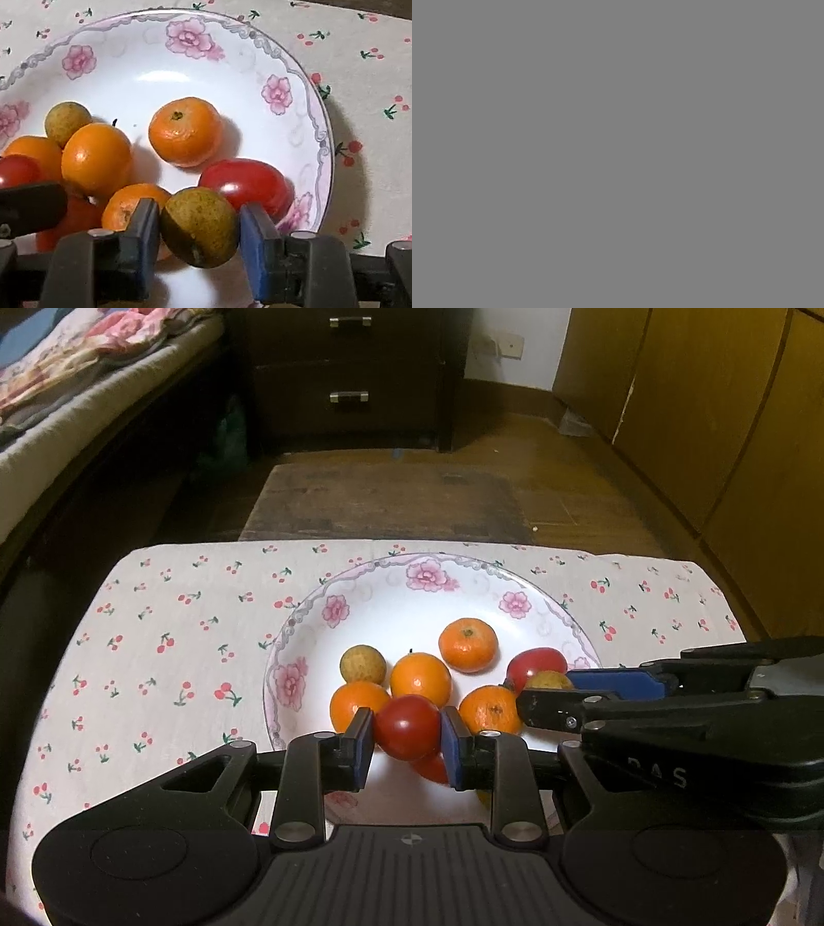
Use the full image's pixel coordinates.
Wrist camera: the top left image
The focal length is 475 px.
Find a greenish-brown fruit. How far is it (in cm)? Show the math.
Position in the image: (200, 226)
Endpoints: (199, 187), (199, 268)
Apparent size = 268 - 187 = 81 px
Real size ≈ 2.5 cm
Distance = focal length × real size / apparent size = 475 × 2.5 / 81 = 14.7 cm
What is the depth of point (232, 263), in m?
0.186
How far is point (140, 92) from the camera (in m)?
0.257
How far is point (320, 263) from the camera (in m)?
0.086
